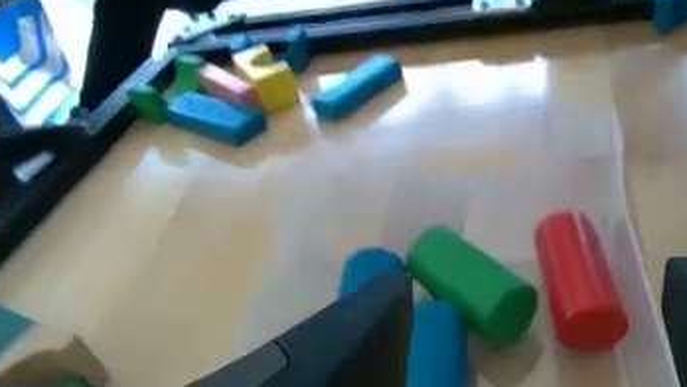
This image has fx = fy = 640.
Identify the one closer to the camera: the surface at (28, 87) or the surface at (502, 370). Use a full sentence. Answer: Of the surface at (28, 87) and the surface at (502, 370), the one in front from the camera's view is the surface at (502, 370).
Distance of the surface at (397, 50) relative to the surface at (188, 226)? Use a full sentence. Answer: Measured in 3D, the distance from the surface at (188, 226) to the surface at (397, 50) is 244 millimetres.
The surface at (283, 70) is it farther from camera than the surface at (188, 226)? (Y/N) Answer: Y.
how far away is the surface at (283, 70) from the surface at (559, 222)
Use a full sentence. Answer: Measured point to point, the surface at (559, 222) and the surface at (283, 70) are 289 millimetres apart.
